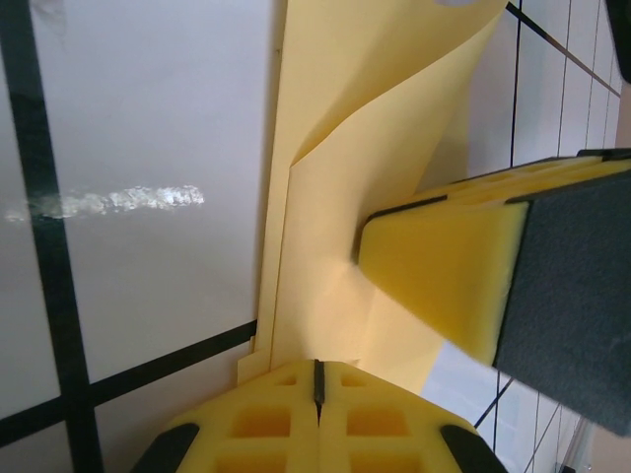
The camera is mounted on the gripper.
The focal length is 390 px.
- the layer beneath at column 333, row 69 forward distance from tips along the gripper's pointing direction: 3.0 cm.
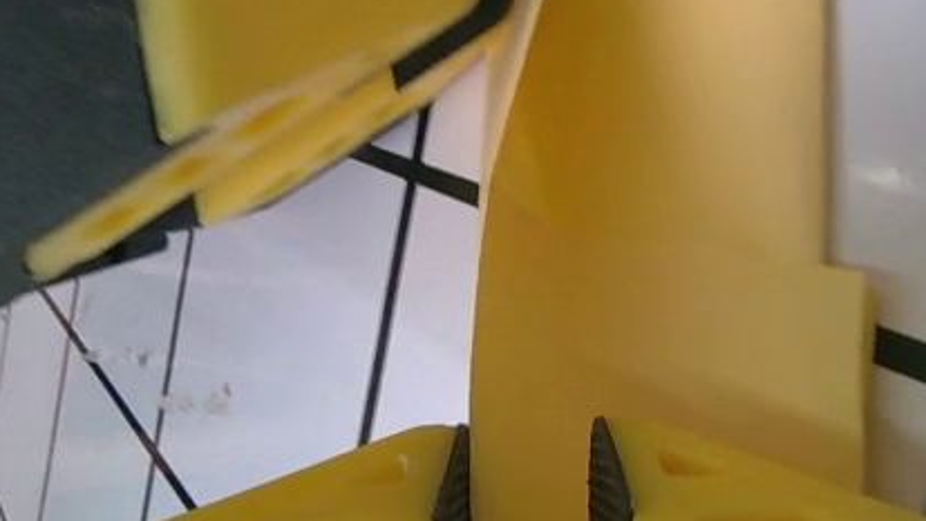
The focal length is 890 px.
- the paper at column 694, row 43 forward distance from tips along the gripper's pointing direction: 3.6 cm.
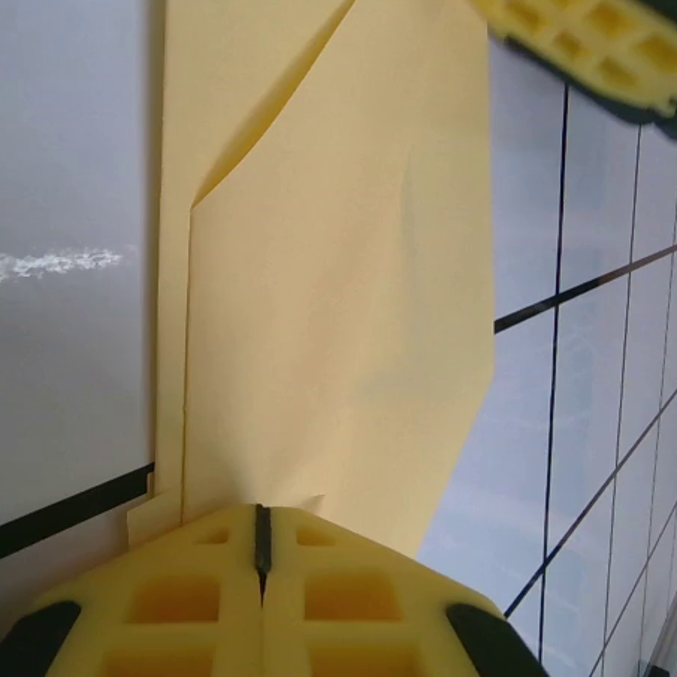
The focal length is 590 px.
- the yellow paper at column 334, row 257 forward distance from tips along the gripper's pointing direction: 3.2 cm.
